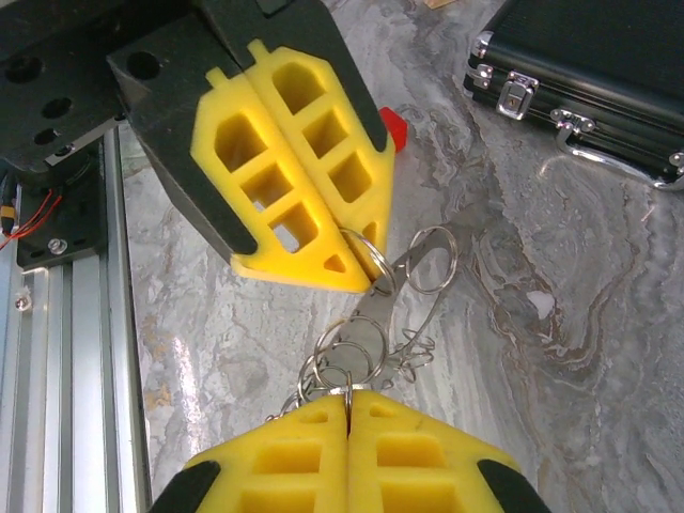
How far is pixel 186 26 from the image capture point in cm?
8.8

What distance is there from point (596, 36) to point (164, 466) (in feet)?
1.499

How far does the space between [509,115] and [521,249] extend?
128 mm

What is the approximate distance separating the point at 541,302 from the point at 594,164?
14.8cm

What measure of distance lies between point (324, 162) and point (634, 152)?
341 millimetres

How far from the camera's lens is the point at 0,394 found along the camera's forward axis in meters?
0.295

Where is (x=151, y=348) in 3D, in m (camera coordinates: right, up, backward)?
(-0.141, -0.067, -0.305)

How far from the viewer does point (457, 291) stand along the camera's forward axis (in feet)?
1.025

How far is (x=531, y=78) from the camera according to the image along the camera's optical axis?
336 millimetres

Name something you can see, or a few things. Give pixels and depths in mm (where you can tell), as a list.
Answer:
- red block [393,126]
- flat black case [599,64]: 323 mm

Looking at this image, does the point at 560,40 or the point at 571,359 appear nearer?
the point at 571,359

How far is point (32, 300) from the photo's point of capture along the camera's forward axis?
1.079 ft

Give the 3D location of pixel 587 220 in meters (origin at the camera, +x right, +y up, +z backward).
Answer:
(0.197, 0.029, -0.334)

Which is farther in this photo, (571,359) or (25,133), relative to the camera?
(571,359)

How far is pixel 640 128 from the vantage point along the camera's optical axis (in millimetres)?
318

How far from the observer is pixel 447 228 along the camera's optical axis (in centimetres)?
33.9

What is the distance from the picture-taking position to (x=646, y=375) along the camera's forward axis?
0.906ft

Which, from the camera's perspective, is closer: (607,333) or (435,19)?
(607,333)
